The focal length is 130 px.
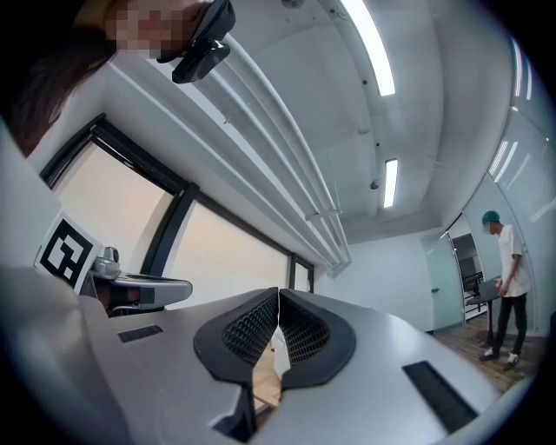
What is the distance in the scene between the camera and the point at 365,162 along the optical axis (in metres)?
2.060

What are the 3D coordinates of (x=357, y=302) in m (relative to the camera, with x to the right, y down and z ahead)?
(1.885, 1.937, 2.590)

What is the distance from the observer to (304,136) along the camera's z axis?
1845 mm

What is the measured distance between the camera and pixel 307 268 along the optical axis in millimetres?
2542

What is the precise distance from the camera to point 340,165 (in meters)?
2.214

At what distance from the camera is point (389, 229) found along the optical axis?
2.880 meters

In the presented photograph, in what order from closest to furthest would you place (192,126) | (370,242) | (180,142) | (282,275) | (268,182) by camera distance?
1. (180,142)
2. (192,126)
3. (268,182)
4. (282,275)
5. (370,242)

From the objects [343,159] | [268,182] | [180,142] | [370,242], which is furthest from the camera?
[370,242]

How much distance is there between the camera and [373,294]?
244.7cm

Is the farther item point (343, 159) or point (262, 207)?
point (343, 159)

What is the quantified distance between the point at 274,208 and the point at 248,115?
859mm

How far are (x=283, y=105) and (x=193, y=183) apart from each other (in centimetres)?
82.3

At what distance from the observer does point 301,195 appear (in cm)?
119.2

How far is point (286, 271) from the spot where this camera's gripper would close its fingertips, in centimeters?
196.9

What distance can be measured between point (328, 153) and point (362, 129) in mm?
670

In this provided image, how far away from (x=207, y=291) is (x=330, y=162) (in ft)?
8.417

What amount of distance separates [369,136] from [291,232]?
1956 mm

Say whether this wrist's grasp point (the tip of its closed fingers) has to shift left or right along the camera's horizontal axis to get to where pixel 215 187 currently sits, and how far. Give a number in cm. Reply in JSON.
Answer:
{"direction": "left", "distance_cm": 46.4}

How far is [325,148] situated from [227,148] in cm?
173.5

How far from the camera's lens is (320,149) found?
78.22 inches

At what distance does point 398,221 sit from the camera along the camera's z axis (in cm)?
280.8

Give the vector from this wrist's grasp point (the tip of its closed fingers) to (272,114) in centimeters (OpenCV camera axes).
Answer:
(-3.2, -68.2, 53.9)

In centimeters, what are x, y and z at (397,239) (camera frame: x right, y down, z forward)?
(299.5, 45.5, 264.4)

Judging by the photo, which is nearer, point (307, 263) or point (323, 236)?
point (323, 236)

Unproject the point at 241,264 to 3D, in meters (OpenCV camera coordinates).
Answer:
(-0.381, 0.435, 1.258)

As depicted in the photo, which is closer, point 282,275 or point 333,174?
point 282,275

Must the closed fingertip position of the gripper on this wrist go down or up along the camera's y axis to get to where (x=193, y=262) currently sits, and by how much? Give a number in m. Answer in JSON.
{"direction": "down", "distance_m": 0.261}
